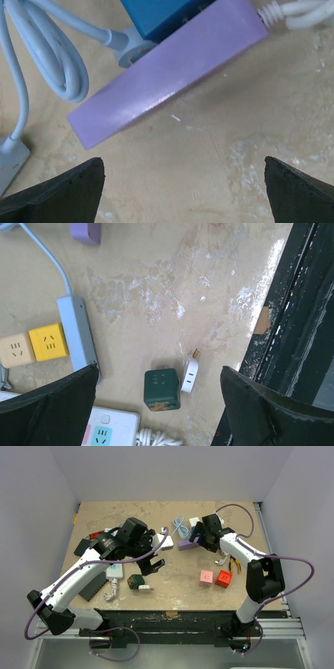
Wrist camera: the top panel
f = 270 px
| the lilac power strip located at (167, 79) from gripper fingertips | 2.2 in |
